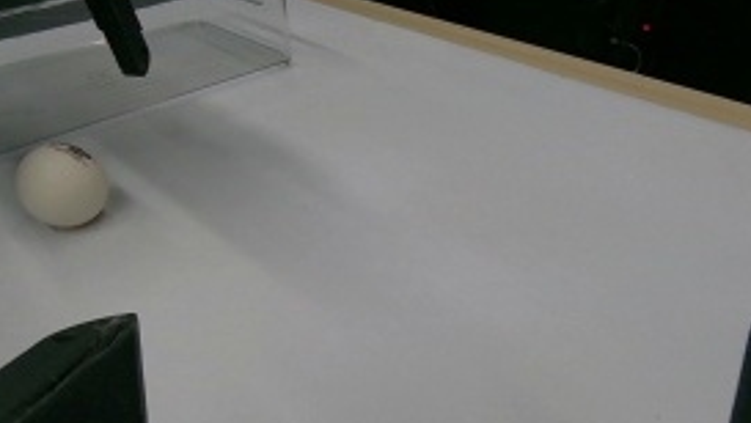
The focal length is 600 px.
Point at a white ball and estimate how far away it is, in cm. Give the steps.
Position in the image: (61, 185)
Endpoints: (63, 144), (63, 226)
Size in the image = 226 - 144 = 82 px
True size ≈ 3.9 cm
Distance = focal length · true size / size in the image = 600 · 3.9 / 82 = 28.5 cm
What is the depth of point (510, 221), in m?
0.292
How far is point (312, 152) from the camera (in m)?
0.350
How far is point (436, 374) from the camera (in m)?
0.219
